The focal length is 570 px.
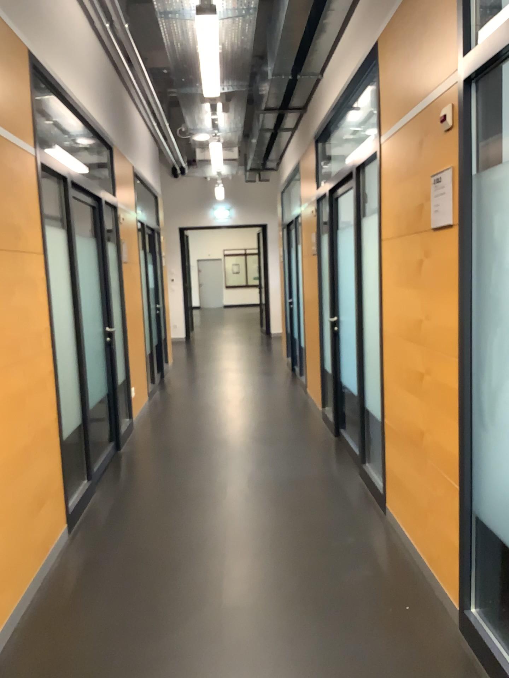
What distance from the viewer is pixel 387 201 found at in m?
2.93

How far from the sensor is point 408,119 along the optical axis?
2.52 meters

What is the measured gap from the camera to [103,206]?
460cm

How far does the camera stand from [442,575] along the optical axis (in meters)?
2.37

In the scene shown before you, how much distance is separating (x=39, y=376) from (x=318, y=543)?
164 cm

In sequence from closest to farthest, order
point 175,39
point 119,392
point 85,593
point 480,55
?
point 480,55 < point 85,593 < point 175,39 < point 119,392

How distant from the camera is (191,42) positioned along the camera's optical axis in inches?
178

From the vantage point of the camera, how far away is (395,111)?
8.91 feet

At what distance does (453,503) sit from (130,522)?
1915 mm

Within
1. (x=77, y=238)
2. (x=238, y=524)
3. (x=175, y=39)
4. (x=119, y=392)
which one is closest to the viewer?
(x=238, y=524)

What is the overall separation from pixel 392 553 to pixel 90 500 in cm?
191

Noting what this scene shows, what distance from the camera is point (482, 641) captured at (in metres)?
2.10

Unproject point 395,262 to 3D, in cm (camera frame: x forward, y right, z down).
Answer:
(286, 70, -37)

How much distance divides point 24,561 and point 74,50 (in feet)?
9.96

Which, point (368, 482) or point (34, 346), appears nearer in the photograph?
point (34, 346)

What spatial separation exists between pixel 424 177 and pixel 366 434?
7.55 ft

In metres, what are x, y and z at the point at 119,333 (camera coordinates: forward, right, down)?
(5.00, -1.19, -0.03)

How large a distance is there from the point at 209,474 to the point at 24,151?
244cm

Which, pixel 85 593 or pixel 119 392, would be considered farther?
pixel 119 392

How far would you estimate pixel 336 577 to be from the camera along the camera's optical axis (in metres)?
2.64

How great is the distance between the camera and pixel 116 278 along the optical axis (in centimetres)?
492

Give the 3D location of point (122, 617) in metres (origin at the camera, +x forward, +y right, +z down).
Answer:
(2.40, -0.56, 1.18)

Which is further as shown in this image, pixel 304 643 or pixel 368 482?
pixel 368 482
